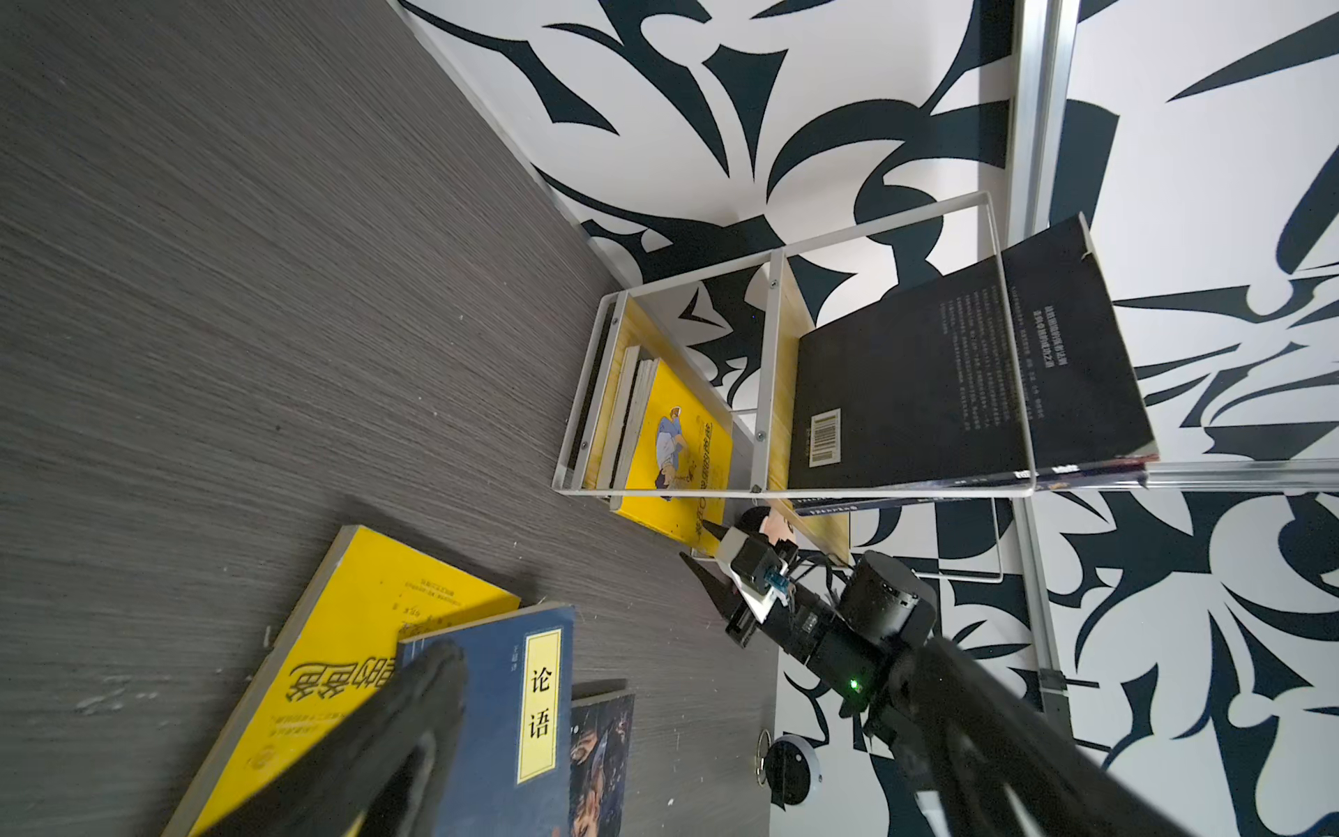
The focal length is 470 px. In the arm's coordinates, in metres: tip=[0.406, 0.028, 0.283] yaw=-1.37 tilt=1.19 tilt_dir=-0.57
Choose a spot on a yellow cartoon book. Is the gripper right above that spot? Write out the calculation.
Yellow cartoon book: at (677, 448)
Where the gripper would land: (188, 597)
Offset right in the image ≈ 0.339 m
Offset up in the image ≈ 0.110 m
Image right, in the arm's axes = (cos(yaw), sin(yaw)) = (cos(-1.37), sin(-1.37)) = (0.199, -0.980)
Image up, in the arm's axes = (-sin(yaw), cos(yaw)) = (0.980, 0.199)
Move = offset right · image right + offset up · image up = 0.339 · (0.199, -0.980) + 0.110 · (0.980, 0.199) = (0.175, -0.310) m
New position = tip + move = (0.406, 0.028) + (0.175, -0.310) = (0.581, -0.282) m
Distance to move = √(0.175² + (-0.310)²) = 0.356 m
Lined up (within 0.02 m)? 0.356 ≥ 0.02, so no
